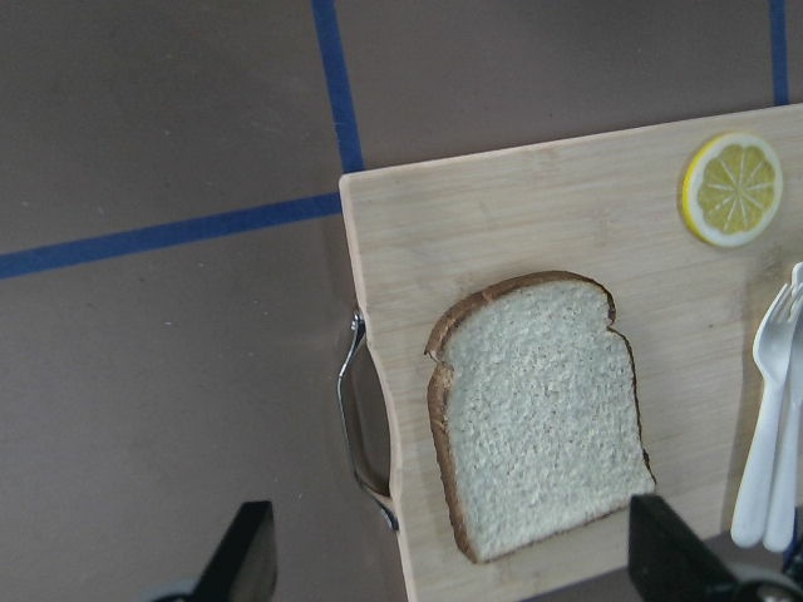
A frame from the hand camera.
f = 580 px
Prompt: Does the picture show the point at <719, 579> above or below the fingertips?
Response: below

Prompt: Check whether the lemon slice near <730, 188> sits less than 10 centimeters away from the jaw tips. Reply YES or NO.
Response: NO

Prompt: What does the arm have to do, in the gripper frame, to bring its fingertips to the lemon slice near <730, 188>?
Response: 15.4 centimeters right, 9.9 centimeters up, 14.8 centimeters forward

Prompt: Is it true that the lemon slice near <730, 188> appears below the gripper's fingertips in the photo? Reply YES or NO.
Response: NO

